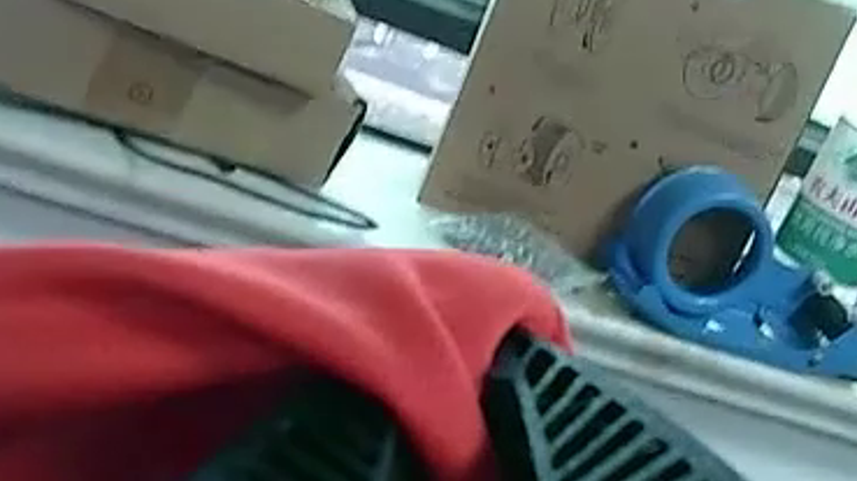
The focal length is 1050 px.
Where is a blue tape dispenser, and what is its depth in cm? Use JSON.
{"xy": [776, 314], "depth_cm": 65.6}
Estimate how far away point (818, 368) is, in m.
0.642
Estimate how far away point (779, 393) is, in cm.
61.5
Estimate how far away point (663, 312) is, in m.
0.603
